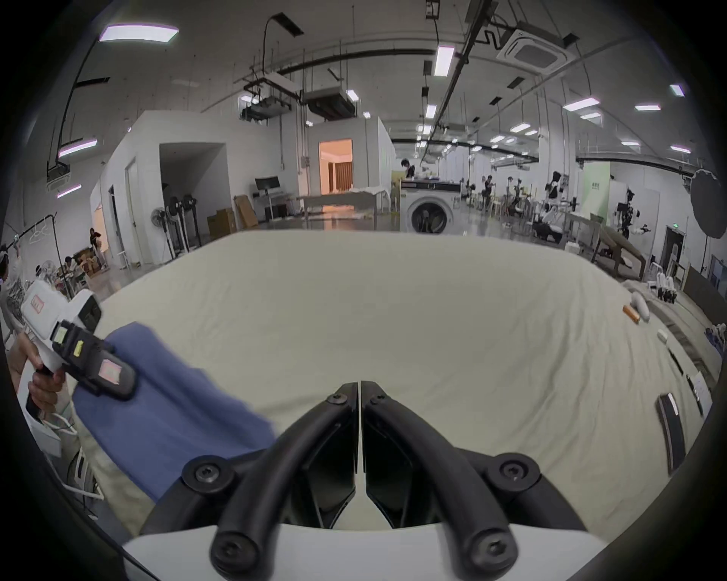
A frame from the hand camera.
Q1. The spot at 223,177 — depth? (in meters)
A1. 4.22m

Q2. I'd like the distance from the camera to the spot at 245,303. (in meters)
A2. 0.42m

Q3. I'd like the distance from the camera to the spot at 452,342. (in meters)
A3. 0.31m

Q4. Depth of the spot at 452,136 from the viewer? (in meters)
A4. 6.10m

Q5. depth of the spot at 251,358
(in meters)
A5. 0.28m

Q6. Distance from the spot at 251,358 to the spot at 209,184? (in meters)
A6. 6.37m

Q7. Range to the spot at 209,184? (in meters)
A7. 4.32m

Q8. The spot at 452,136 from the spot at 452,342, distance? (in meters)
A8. 8.72m

